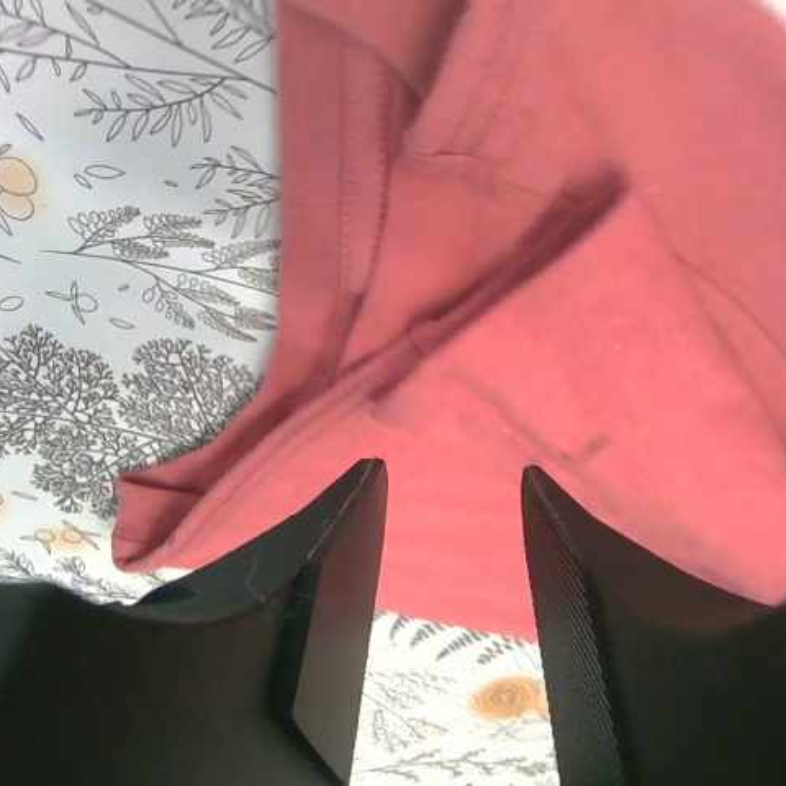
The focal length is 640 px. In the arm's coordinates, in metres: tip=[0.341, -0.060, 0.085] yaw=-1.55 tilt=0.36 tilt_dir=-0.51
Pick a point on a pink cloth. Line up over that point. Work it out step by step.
Pink cloth: at (606, 244)
Spot straight below the gripper: (422, 382)
Gap right in the image ≈ 0.051 m
Gap up in the image ≈ 0.038 m
Image right, in the arm's axes = (cos(yaw), sin(yaw)) = (cos(-1.55), sin(-1.55)) = (0.021, -1.000)
Image up, in the arm's axes = (-sin(yaw), cos(yaw)) = (1.000, 0.021)
Move = gap right · image right + gap up · image up = 0.051 · (0.021, -1.000) + 0.038 · (1.000, 0.021) = (0.039, -0.050) m
New position = tip + move = (0.341, -0.060) + (0.039, -0.050) = (0.380, -0.110) m
Length of the move = √(0.039² + (-0.050)²) = 0.063 m
Lined up before moving (within 0.02 m)? 0.063 ≥ 0.02, so no
